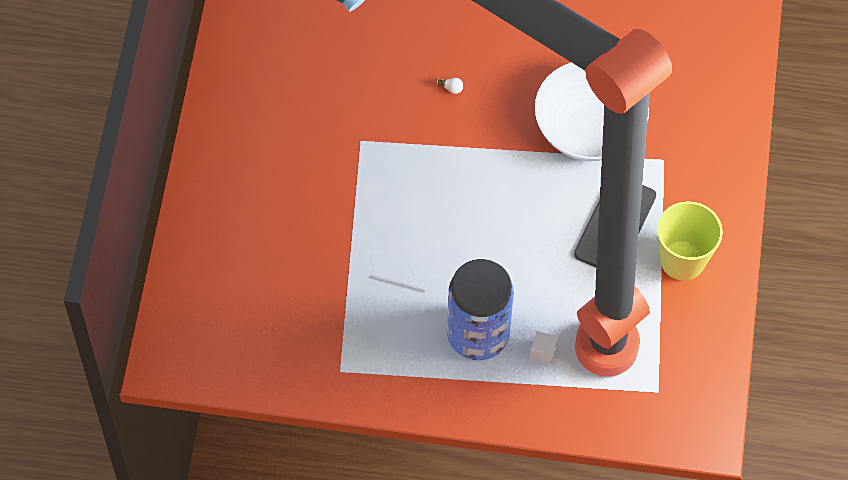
- pixel x=833, y=354 depth estimate: 420 cm
- the cup seen at x=687, y=239 distance to camera: 332 cm
- distance the jar seen at x=479, y=309 to pixel x=775, y=239: 132 cm
- camera range to the block seen at x=543, y=347: 322 cm
- the bulb seen at x=451, y=85 depth value: 342 cm
- the bulb seen at x=451, y=85 distance from the block seen at x=543, y=347: 43 cm
